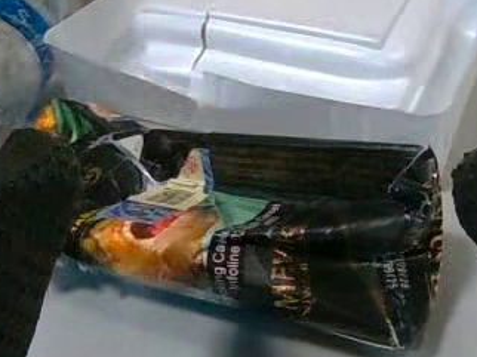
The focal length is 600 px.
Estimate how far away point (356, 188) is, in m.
0.14
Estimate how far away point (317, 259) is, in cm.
13.2
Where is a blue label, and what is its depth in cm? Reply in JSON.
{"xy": [3, 5], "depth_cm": 21.6}
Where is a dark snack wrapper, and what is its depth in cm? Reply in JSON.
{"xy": [308, 231], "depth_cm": 13.3}
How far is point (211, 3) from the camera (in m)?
0.22
